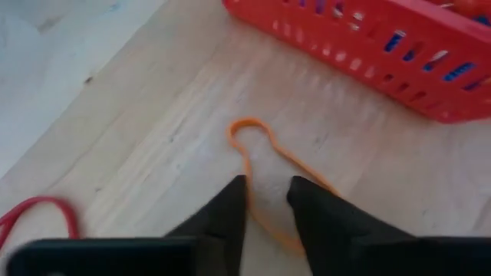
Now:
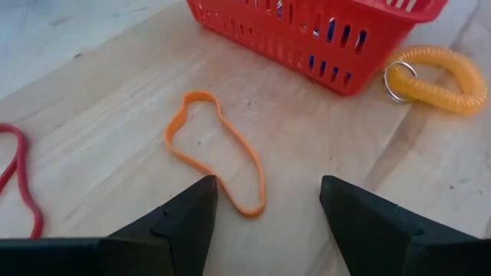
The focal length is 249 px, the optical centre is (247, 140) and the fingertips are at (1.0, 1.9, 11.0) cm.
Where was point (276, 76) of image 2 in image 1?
[345, 93]
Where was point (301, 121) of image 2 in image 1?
[386, 160]
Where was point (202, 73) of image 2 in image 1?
[250, 94]
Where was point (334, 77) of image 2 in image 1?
[431, 106]
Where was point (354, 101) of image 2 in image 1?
[447, 127]
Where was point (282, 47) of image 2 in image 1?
[360, 61]
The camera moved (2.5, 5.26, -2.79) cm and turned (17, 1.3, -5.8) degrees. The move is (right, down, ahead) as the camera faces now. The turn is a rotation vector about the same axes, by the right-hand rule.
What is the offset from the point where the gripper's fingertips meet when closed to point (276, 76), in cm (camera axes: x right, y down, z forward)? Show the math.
In image 1: (345, 93)
Lens distortion: small
Without the rotation = (345, 93) rotated by (-17, -1.3, 5.8) degrees = (338, 177)
Shift in y = 177 - 76 = 101 px
Pixels from centre = 177 - 140 = 37 px
Depth = (focal length × move down - pixels from centre × move ahead) / shift = (249 × 5.26 - 37 × (-2.79)) / 101 = (1309.74 - (-103.23)) / 101 = 1412.97 / 101 = 14.0 cm
Right of the camera = (x - centre x) × depth / focal length = (276 - 247) × 14.0 / 249 = 1.6 cm
Down from the camera = (y - centre y) × depth / focal length = (76 - 140) × 14.0 / 249 = -3.6 cm
From the fingertips = (right, down, depth) - fingertips = (1.6, -3.6, 14.0) - (1.0, 1.9, 11.0) = (0.6, -5.5, 3.0) cm
Between the fingers? no
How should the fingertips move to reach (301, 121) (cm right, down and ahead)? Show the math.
In image 1: (386, 160)
Lens distortion: small
Without the rotation = (386, 160) rotated by (-17, -1.3, 5.8) degrees = (383, 253)
Shift in y = 253 - 121 = 132 px
Pixels from centre = 253 - 140 = 113 px
Depth = (focal length × move down - pixels from centre × move ahead) / shift = (249 × 5.26 - 113 × (-2.79)) / 132 = (1309.74 - (-315.27)) / 132 = 1625.01 / 132 = 12.3 cm
Right of the camera = (x - centre x) × depth / focal length = (301 - 247) × 12.3 / 249 = 2.7 cm
Down from the camera = (y - centre y) × depth / focal length = (121 - 140) × 12.3 / 249 = -0.9 cm
From the fingertips = (right, down, depth) - fingertips = (2.7, -0.9, 12.3) - (1.0, 1.9, 11.0) = (1.7, -2.8, 1.3) cm
Between the fingers? no
